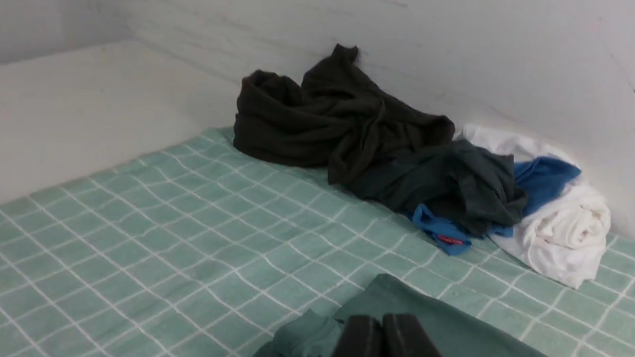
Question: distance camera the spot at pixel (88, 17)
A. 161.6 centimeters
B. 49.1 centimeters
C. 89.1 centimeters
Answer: A

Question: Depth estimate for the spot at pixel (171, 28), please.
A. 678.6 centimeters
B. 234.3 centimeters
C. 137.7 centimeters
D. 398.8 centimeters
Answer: C

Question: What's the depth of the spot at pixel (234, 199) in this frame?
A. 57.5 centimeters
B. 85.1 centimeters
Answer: B

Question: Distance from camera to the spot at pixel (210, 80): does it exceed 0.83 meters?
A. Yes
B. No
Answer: A

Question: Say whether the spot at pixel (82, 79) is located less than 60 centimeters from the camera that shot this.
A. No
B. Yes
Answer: A

